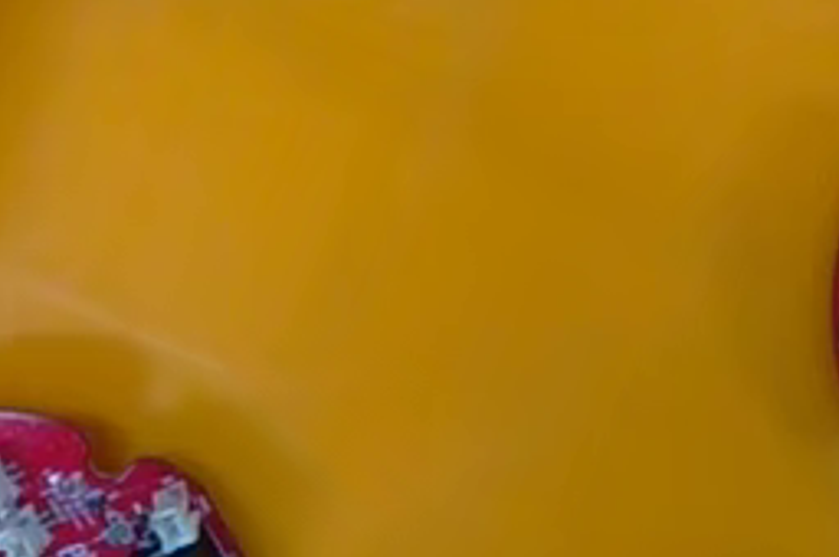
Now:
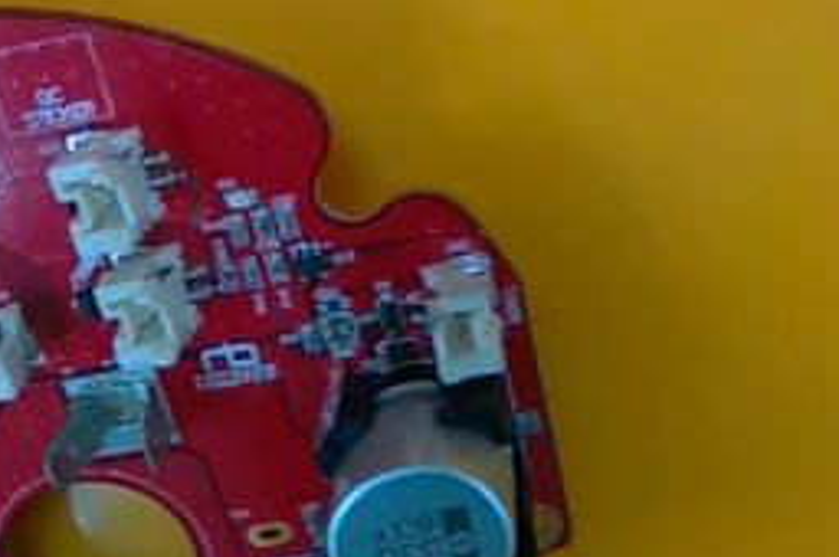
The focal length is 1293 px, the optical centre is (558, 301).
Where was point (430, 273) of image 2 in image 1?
[156, 496]
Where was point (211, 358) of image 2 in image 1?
[63, 554]
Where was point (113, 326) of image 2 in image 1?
[3, 552]
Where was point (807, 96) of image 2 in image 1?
[347, 363]
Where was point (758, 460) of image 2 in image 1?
[378, 553]
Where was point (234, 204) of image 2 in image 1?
[52, 481]
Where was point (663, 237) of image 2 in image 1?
[293, 446]
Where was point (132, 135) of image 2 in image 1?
out of view
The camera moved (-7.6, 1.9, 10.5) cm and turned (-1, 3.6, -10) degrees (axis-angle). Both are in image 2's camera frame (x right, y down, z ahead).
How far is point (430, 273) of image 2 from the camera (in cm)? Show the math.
Same point in image 1: (156, 496)
Lens distortion: small
Corrected for the turn = (156, 496) rotated by (1, -3.6, 10) degrees = (40, 396)
Shift in x = 40 - 430 = -390 px
Pixels from centre = 40 - 558 = -518 px
Depth = (focal length × move right - pixels from centre × move ahead) / shift = (1293 × (-7.6) - (-518) × 10.5) / (-390) = (-9826.8 - (-5439)) / (-390) = -4387.8 / (-390) = 11.3 cm
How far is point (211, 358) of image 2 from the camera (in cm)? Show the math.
Same point in image 1: (63, 554)
Lens distortion: small
Corrected for the turn = (63, 554) rotated by (1, -3.6, 10) degrees = (-67, 438)
Shift in x = -67 - 211 = -278 px
Pixels from centre = -67 - 558 = -625 px
Depth = (focal length × move right - pixels from centre × move ahead) / shift = (1293 × (-7.6) - (-625) × 10.5) / (-278) = (-9826.8 - (-6562.5)) / (-278) = -3264.3 / (-278) = 11.7 cm
